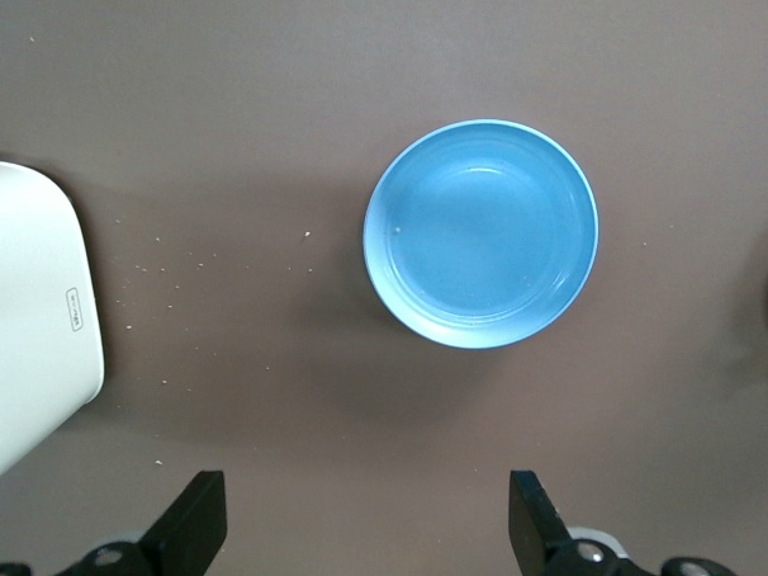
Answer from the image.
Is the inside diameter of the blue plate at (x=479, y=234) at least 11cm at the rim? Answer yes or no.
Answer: Yes
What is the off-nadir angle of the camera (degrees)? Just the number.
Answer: 19
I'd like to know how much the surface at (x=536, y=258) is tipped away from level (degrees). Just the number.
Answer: 7
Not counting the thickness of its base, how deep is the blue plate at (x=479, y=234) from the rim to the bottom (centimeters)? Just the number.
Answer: 2
